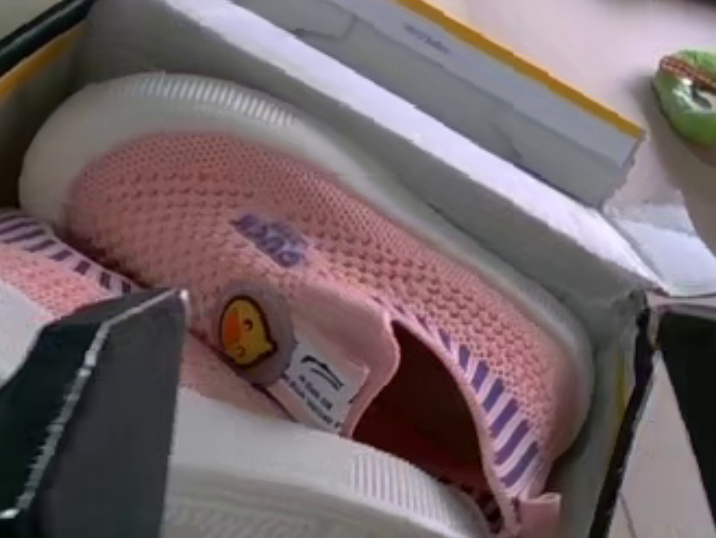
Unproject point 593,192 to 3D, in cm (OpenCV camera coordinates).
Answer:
(7.4, -2.4, 26.9)

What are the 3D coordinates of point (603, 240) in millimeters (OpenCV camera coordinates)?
(67, -8, 232)

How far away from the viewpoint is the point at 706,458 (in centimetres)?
9.3

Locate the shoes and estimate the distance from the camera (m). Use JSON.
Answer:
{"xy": [312, 284], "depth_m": 0.185}

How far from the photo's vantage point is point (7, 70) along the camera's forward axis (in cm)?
20.0

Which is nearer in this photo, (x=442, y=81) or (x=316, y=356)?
(x=316, y=356)

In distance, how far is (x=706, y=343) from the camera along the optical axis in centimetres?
9.2

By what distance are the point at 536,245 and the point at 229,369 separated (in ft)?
0.289

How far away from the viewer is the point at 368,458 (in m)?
0.176

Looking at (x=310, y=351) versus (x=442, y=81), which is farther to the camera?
(x=442, y=81)

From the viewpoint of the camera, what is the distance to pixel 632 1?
49.8cm

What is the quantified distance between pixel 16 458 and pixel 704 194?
1.354 ft

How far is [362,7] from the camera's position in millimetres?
269

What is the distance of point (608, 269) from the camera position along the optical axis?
0.737 ft

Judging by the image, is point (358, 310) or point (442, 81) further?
point (442, 81)

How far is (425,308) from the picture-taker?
0.202 meters

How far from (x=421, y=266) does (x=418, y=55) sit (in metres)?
0.090

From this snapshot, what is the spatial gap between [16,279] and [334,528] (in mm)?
77
